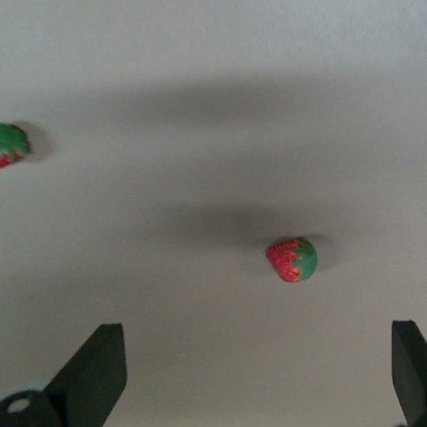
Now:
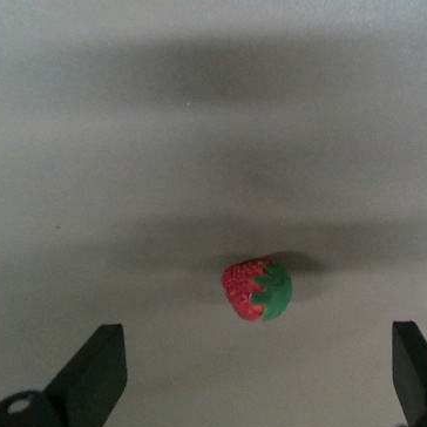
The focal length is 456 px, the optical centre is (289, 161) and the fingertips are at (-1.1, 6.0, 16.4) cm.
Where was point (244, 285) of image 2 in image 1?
[285, 255]
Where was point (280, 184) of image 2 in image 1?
[297, 181]
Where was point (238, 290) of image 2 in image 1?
[281, 259]
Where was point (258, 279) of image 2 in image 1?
[295, 251]
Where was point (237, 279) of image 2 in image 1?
[279, 251]
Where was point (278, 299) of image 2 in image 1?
[310, 264]
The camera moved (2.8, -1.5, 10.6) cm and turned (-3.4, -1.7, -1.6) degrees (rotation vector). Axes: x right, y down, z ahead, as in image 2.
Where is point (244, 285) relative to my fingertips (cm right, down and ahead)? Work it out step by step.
Match in image 1: (285, 255)
Lens distortion: small
Corrected for the turn = (285, 255) rotated by (3.4, 1.7, 1.6) degrees = (296, 227)
Disparity in y = 227 - 285 = -58 px
Pixels from centre = 227 - 161 = 66 px
Depth = (focal length * move down - pixels from centre * move ahead) / disparity = (456 * (-1.5) - 66 * 10.6) / (-58) = (-684 - 699.6) / (-58) = -1383.6 / (-58) = 23.9 cm
Right of the camera = (x - centre x) * depth / focal length = (244 - 289) * 23.9 / 456 = -2.4 cm
Down from the camera = (y - centre y) * depth / focal length = (285 - 161) * 23.9 / 456 = 6.5 cm
From the fingertips = (right, down, depth) - fingertips = (-2.4, 6.5, 23.9) - (-1.1, 6.0, 16.4) = (-1.3, 0.5, 7.5) cm
Between the fingers? no
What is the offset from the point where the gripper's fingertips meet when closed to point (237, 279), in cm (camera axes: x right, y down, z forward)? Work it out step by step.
Match in image 1: (279, 251)
Lens distortion: small
Corrected for the turn = (279, 251) rotated by (3.4, 1.7, 1.6) degrees = (290, 223)
Disparity in y = 223 - 279 = -56 px
Pixels from centre = 223 - 161 = 62 px
Depth = (focal length * move down - pixels from centre * move ahead) / disparity = (456 * (-1.5) - 62 * 10.6) / (-56) = (-684 - 657.2) / (-56) = -1341.2 / (-56) = 23.9 cm
Right of the camera = (x - centre x) * depth / focal length = (237 - 289) * 23.9 / 456 = -2.7 cm
Down from the camera = (y - centre y) * depth / focal length = (279 - 161) * 23.9 / 456 = 6.2 cm
From the fingertips = (right, down, depth) - fingertips = (-2.7, 6.2, 23.9) - (-1.1, 6.0, 16.4) = (-1.6, 0.2, 7.5) cm
Between the fingers? no
